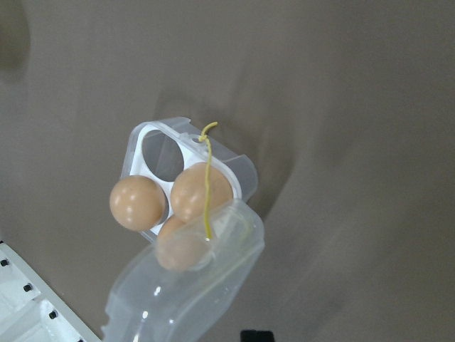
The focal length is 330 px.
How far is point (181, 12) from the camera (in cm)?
24.1
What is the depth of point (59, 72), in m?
0.332
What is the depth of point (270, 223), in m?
0.259
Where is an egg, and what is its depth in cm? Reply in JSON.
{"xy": [138, 199], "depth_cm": 24.7}
